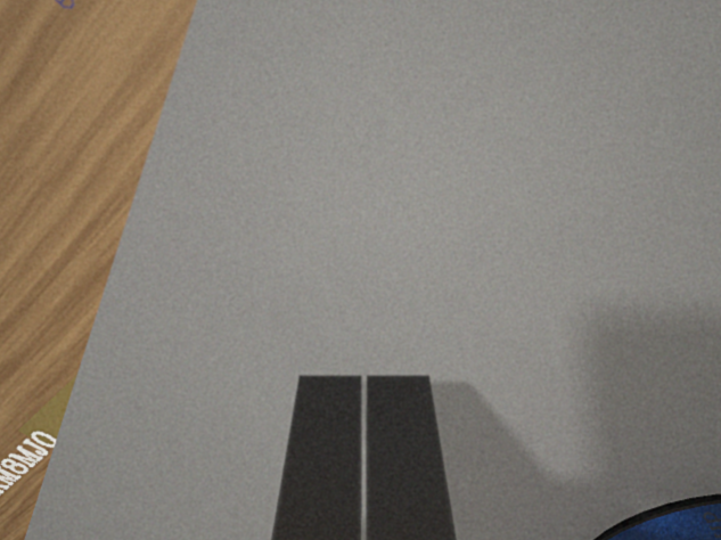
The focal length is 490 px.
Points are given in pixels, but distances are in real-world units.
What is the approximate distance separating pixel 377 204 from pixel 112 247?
0.175 ft

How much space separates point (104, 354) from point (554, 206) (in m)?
0.102

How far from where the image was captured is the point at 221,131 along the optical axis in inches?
3.31

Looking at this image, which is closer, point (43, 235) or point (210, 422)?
point (43, 235)

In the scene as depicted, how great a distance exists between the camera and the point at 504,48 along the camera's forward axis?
0.252ft

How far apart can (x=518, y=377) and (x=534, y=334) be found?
0.013 metres

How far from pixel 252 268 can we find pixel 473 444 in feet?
0.246

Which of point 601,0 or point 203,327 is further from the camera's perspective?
point 203,327

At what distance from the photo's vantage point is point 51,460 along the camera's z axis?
0.133m

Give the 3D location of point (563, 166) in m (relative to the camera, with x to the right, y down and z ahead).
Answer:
(0.036, -0.018, 0.087)

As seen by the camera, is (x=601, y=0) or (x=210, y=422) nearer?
(x=601, y=0)

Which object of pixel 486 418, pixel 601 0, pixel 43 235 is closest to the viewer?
pixel 601 0

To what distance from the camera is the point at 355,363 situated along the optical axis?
11.3 cm

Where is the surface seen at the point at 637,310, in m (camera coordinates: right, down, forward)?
(0.059, 0.009, 0.104)

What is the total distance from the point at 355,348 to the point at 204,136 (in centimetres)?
5.5

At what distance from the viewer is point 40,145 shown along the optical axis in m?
0.086

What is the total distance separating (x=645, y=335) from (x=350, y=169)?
0.075 m

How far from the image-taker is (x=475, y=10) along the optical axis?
0.074 meters

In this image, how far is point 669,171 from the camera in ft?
0.287

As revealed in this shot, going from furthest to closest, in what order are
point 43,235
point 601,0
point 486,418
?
point 486,418 → point 43,235 → point 601,0

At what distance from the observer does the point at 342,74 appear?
0.079m

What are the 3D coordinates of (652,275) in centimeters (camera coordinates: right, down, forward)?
(5.9, 0.1, 9.9)

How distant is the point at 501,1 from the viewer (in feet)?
0.241
